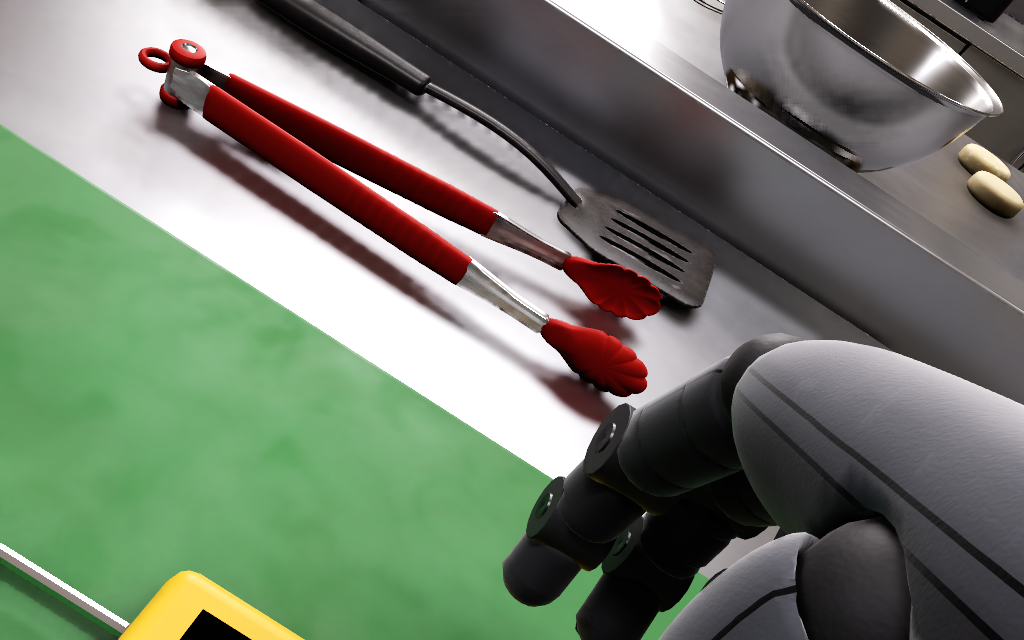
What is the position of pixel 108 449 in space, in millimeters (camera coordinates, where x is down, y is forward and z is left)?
(39, 252, 121)

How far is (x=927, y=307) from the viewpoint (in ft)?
1.844

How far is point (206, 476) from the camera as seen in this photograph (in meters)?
0.261

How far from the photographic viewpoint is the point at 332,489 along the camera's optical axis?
0.913 ft

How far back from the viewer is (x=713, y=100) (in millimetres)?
548

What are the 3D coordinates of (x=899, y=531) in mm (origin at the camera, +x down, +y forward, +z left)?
(20, 79, -36)

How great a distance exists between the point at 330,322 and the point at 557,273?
14.7 cm

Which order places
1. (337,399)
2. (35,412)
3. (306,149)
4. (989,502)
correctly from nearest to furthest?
(989,502) < (35,412) < (337,399) < (306,149)

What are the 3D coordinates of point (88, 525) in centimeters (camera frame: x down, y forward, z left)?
(5.7, 23.4, 11.8)

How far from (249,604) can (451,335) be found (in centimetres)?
16.6

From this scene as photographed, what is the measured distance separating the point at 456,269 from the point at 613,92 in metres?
0.227

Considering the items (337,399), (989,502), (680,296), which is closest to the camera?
(989,502)

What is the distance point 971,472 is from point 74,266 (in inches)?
11.50

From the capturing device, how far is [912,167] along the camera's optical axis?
36.17 inches

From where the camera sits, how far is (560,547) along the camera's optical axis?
0.184m

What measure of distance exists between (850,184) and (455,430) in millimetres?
367

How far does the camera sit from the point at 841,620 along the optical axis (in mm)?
78

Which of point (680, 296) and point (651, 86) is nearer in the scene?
point (680, 296)

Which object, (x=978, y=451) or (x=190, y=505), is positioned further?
(x=190, y=505)

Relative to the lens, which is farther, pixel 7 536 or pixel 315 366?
pixel 315 366

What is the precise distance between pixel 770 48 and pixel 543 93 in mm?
214

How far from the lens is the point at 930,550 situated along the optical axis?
0.073 metres

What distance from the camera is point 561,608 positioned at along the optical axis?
0.288 metres
